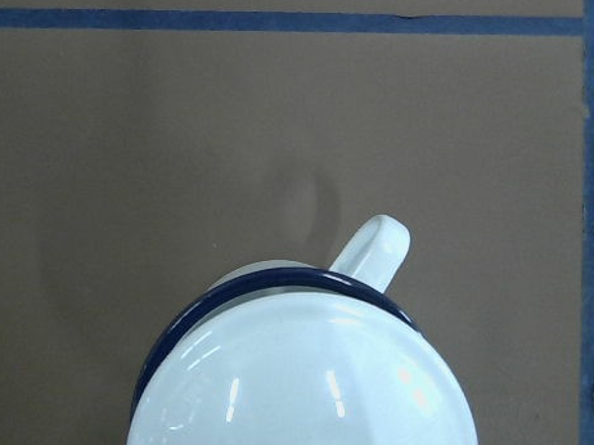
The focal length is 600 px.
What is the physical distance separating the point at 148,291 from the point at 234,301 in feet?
0.38

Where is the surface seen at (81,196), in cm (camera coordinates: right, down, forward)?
(-10.9, -1.3, 29.8)

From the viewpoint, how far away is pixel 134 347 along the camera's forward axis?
0.994 ft

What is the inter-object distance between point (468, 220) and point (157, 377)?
0.661 feet

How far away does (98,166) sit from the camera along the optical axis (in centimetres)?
29.8

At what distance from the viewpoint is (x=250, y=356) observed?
0.16 m

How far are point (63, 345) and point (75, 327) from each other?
0.035 ft

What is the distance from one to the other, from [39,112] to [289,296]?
7.72 inches

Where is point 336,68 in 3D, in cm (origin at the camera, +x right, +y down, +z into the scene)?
(2.0, -7.9, 30.5)

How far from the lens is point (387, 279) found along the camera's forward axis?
24.0 cm

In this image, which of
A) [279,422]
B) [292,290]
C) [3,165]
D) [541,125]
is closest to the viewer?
[279,422]

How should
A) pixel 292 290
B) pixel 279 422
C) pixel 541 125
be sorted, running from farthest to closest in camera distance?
1. pixel 541 125
2. pixel 292 290
3. pixel 279 422

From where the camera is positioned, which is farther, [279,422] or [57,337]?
[57,337]

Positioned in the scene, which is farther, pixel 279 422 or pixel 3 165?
pixel 3 165

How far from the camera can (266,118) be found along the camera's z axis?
304 millimetres

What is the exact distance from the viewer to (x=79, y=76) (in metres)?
0.29

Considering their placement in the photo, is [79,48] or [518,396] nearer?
[79,48]

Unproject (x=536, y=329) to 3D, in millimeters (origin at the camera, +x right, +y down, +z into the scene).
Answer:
(125, 56, 319)

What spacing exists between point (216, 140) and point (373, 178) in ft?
0.27

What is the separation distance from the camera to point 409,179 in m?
0.31

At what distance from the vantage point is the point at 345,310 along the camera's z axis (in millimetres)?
165

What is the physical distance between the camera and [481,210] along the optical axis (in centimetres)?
31.4

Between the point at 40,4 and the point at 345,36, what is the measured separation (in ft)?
0.51
